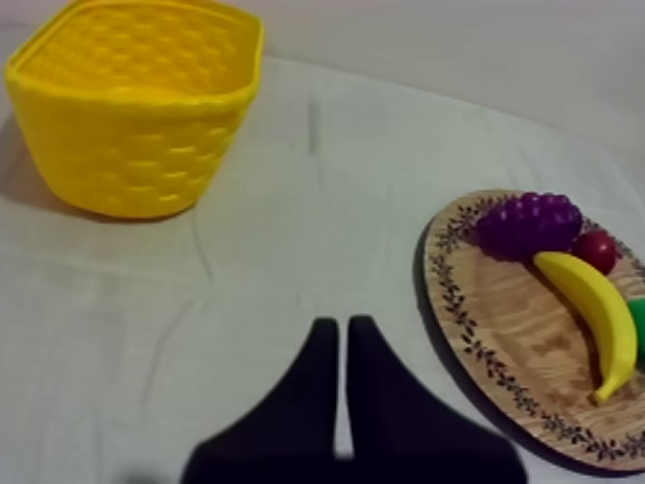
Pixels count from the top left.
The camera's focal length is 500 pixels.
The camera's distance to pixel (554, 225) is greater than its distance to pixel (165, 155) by 99 millimetres.
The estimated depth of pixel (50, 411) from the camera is 246 millimetres.
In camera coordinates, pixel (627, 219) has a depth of 592 millimetres.
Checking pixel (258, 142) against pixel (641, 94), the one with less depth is pixel (258, 142).
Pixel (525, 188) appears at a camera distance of 568 millimetres.
